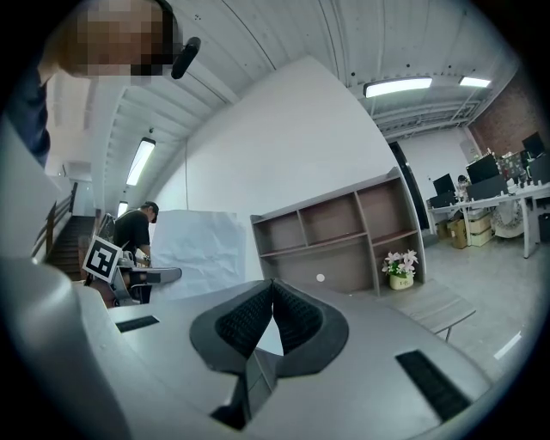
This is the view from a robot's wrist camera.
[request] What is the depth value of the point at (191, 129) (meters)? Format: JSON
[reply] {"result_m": 1.471}
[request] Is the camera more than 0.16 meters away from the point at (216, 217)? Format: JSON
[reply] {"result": true}
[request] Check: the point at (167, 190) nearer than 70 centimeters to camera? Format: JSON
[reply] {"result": false}
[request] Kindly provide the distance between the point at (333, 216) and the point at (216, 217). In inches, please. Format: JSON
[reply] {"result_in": 25.6}
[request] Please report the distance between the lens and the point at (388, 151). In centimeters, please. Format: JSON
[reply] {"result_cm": 59.5}
